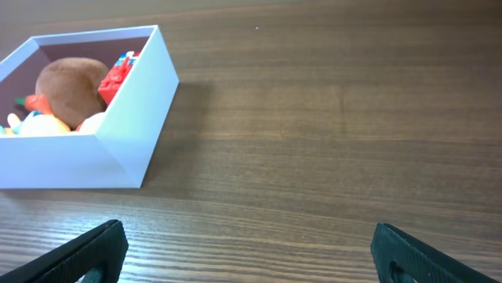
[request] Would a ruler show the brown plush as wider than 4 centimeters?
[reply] yep
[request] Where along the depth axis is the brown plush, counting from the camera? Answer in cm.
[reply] 29.1
